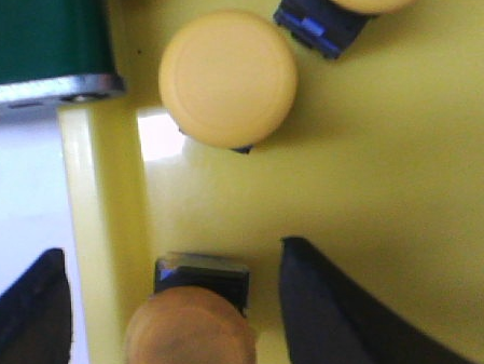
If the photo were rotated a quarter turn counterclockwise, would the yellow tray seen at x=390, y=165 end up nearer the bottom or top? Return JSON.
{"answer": "top"}
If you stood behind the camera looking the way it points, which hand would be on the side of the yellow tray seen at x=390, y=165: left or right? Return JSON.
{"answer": "right"}
